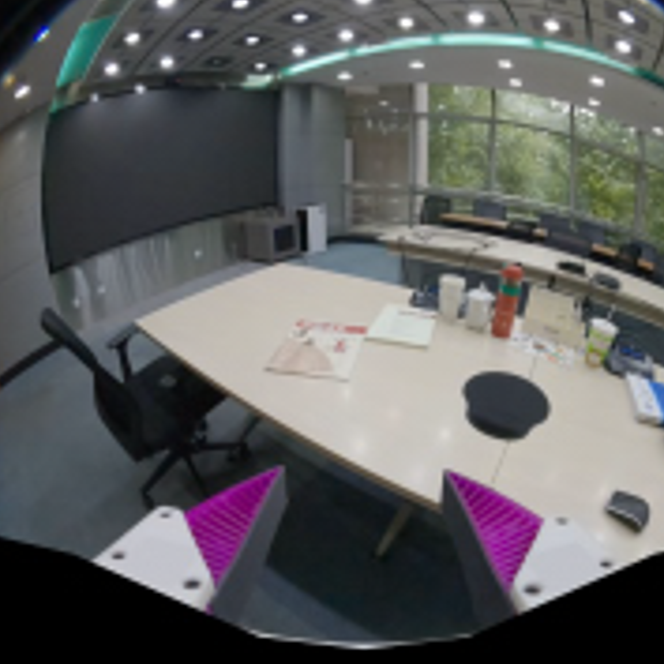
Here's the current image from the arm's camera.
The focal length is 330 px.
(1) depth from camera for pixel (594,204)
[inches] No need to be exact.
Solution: about 144 in
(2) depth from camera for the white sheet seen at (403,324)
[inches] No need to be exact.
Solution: about 39 in
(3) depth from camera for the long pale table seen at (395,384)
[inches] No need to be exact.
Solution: about 29 in
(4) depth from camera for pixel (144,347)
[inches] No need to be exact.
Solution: about 100 in
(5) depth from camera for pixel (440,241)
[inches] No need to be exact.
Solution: about 90 in
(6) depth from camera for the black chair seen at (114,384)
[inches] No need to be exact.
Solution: about 39 in
